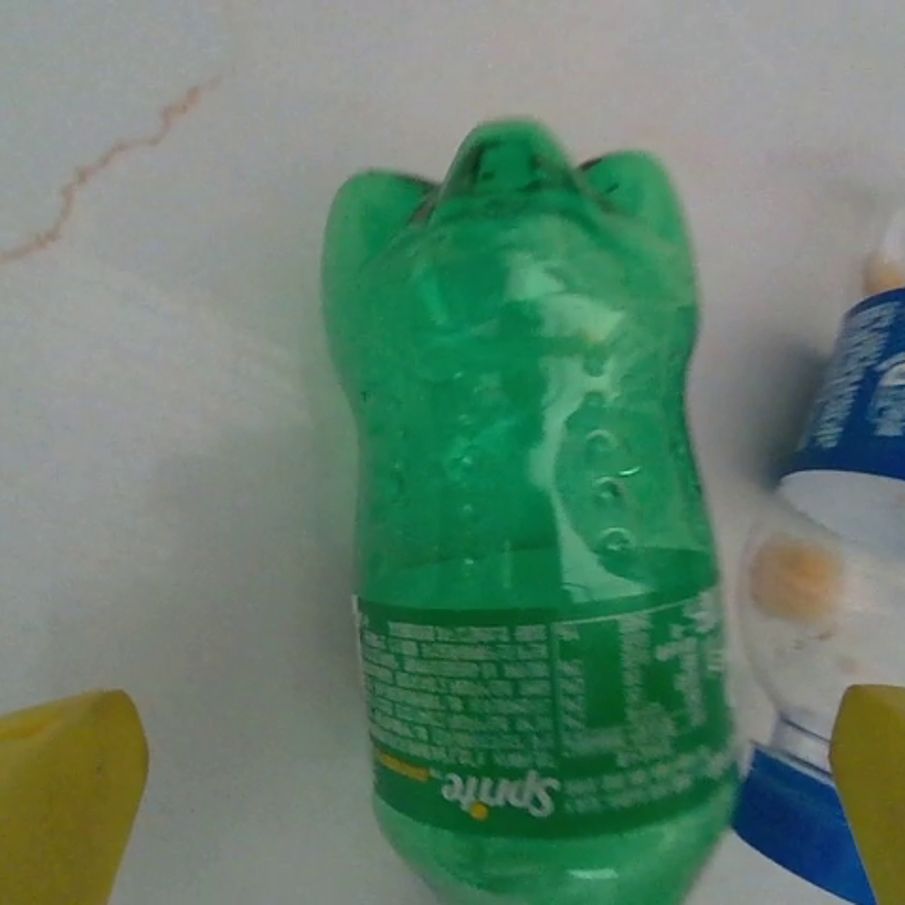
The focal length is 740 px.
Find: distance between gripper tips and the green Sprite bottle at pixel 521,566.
The green Sprite bottle at pixel 521,566 is 0.8in away.

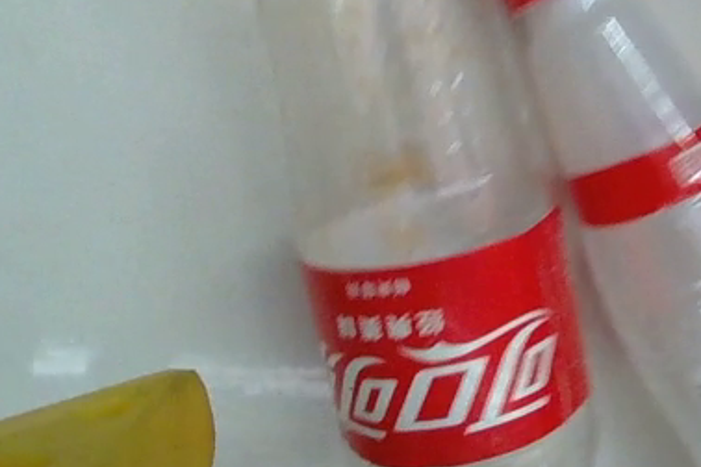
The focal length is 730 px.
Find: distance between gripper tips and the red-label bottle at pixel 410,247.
The red-label bottle at pixel 410,247 is 2.3in away.

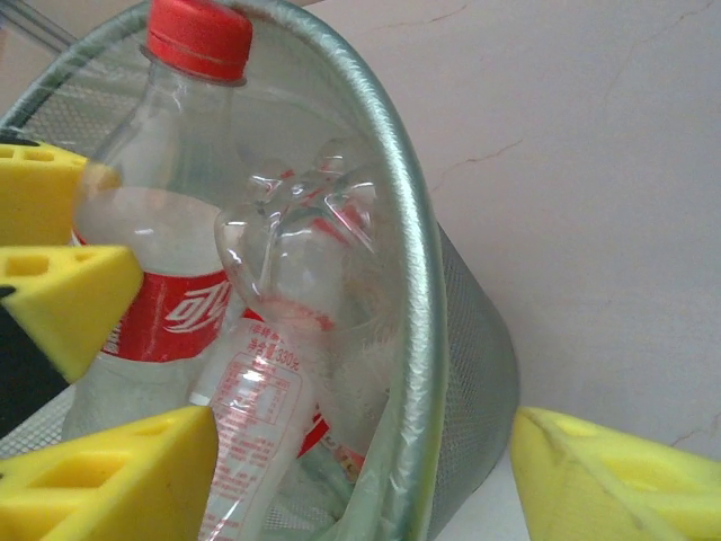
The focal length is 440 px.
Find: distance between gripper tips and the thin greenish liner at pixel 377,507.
The thin greenish liner at pixel 377,507 is 0.6in away.

